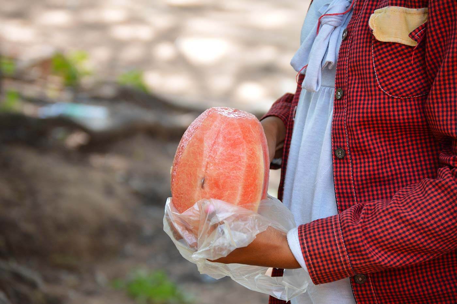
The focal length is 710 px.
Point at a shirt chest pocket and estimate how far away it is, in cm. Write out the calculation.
Position in the image: (400, 51)
Opposite edges: (395, 6), (404, 98)
Size in the image = √((404 − 395)² + (98 − 6)²) = 92 px
Physical size ≈ 11.4 cm
Depth = focal length × physical size / size in the image = 710 × 11.4 / 92 = 88.0 cm
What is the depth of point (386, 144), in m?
0.902
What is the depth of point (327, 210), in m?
0.968
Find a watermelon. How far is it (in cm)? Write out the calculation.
Position in the image: (221, 161)
Opposite edges: (176, 208), (258, 120)
Size in the image = √((258 − 176)² + (208 − 120)²) = 120 px
Physical size ≈ 15.3 cm
Depth = focal length × physical size / size in the image = 710 × 15.3 / 120 = 90.5 cm
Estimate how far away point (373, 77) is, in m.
0.898
